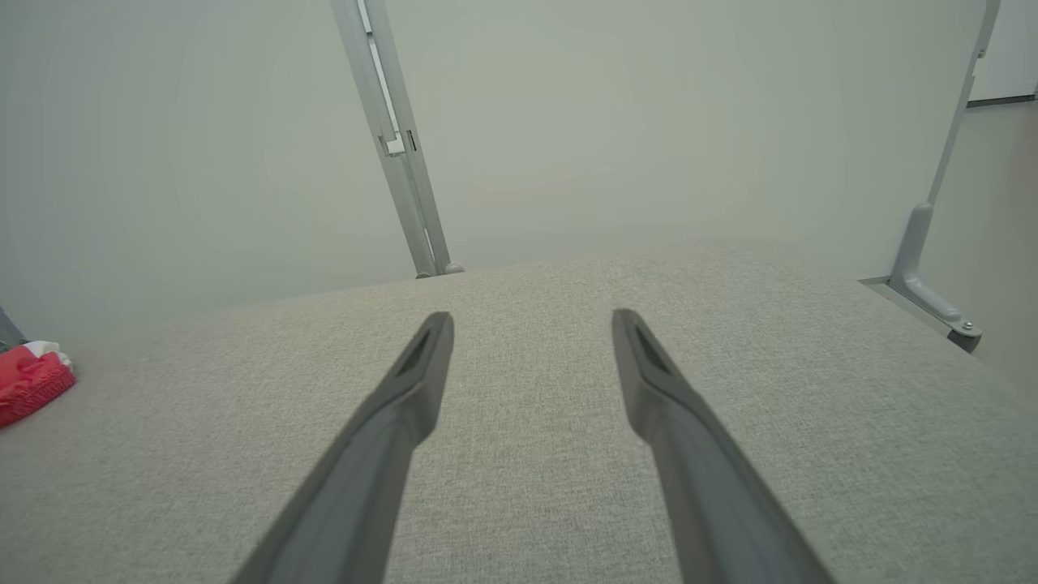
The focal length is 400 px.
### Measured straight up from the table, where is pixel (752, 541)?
0.149 m

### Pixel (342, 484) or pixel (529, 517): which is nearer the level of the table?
pixel (529, 517)

